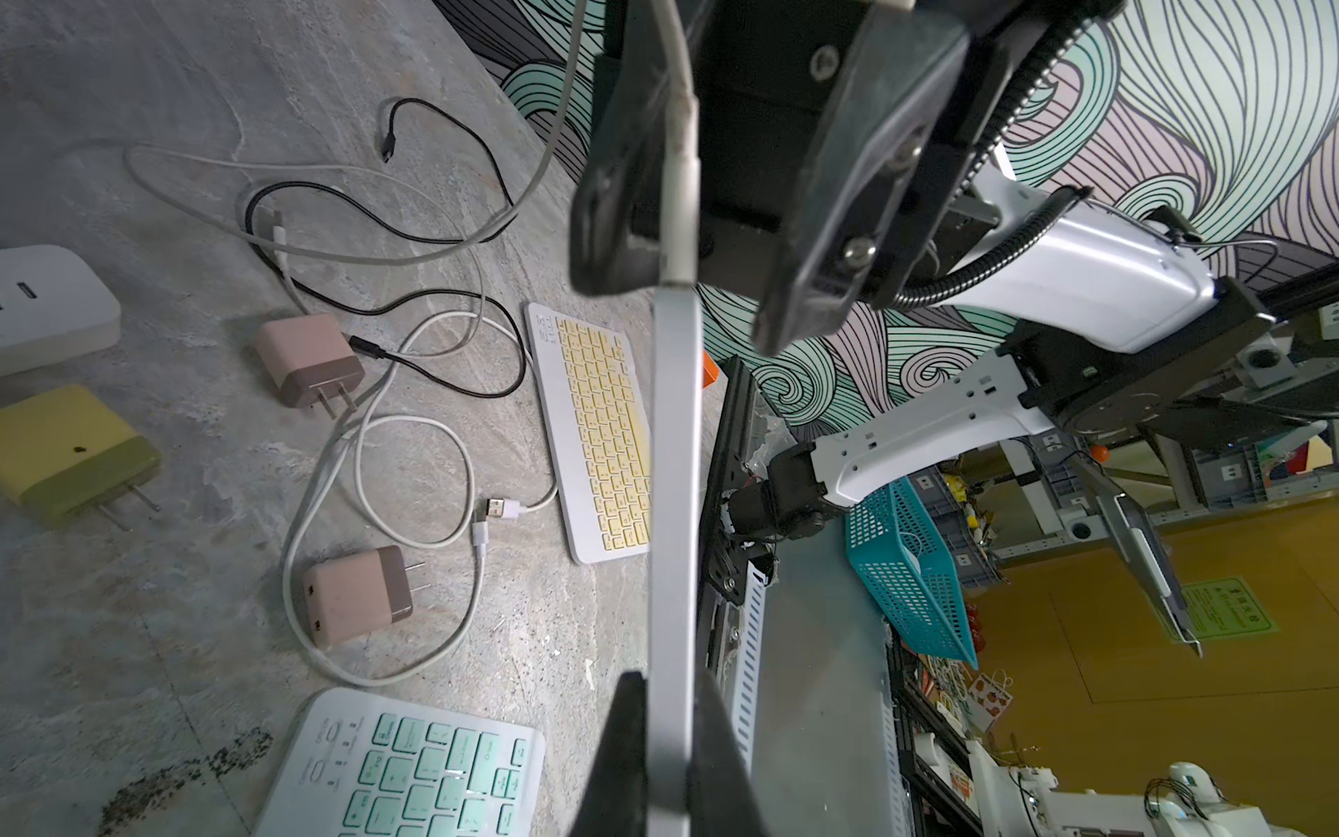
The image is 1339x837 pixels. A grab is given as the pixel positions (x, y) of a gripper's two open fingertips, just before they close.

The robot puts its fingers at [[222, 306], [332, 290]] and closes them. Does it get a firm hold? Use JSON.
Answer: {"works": false, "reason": "misses"}

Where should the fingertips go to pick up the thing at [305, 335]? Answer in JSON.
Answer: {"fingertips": [[240, 393], [369, 361]]}

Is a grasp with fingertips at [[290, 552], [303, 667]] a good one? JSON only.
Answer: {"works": false, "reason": "slips"}

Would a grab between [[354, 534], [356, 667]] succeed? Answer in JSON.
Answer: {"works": true}

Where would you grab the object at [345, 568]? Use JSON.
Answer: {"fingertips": [[282, 619], [414, 580]]}

